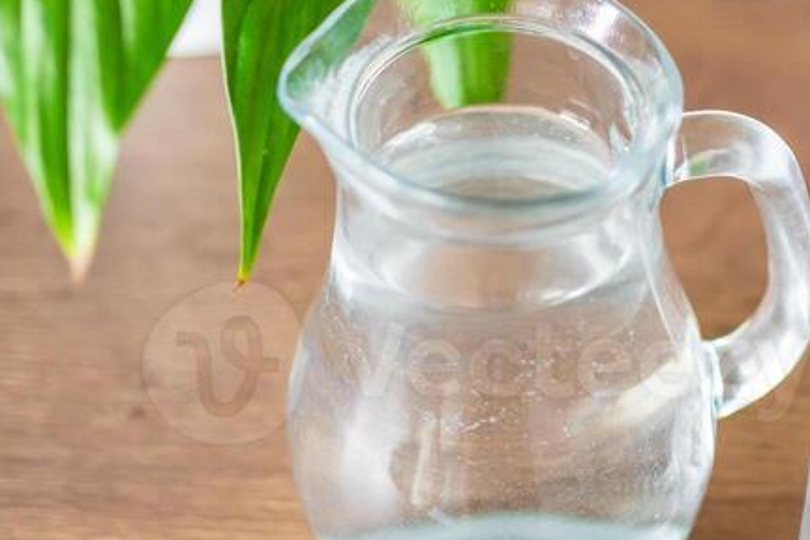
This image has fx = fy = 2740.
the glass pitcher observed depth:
71.3 cm
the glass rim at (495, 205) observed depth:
67.9 cm
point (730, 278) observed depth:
91.4 cm
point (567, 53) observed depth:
76.3 cm
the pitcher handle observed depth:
74.8 cm
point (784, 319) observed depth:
75.8 cm
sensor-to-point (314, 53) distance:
71.4 cm
